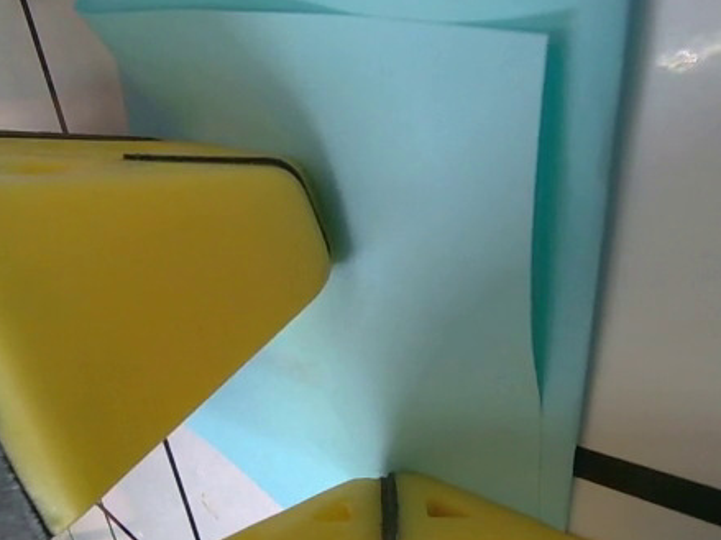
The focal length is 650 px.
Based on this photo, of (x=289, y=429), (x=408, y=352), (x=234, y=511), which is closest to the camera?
(x=408, y=352)

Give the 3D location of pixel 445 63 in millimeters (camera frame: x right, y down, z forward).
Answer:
(8, -20, 63)

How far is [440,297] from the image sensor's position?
0.074 m

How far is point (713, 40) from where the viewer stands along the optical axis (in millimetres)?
45

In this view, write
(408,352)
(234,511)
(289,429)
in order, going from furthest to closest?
(234,511) > (289,429) > (408,352)

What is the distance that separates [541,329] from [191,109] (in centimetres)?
6.4

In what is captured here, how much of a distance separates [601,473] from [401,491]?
0.027 meters

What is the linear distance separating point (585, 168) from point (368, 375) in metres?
0.046

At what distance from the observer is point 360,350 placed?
0.293 ft

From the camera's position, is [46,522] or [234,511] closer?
[46,522]

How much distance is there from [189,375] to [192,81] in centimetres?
5.0

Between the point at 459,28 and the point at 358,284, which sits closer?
the point at 459,28

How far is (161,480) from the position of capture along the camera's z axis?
0.605 feet

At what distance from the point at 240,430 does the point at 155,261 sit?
0.075m

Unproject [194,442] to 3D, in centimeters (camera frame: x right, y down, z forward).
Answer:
(-3.9, 4.1, 15.4)

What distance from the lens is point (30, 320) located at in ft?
0.187

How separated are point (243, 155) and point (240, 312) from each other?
26 millimetres

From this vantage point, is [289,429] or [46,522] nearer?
[46,522]

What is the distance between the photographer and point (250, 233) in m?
0.070

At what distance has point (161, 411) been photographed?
6.4 cm

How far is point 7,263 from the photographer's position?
0.056 meters

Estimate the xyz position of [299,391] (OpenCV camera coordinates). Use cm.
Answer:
(-1.0, 2.0, 10.6)

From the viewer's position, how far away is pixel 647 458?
0.061 meters
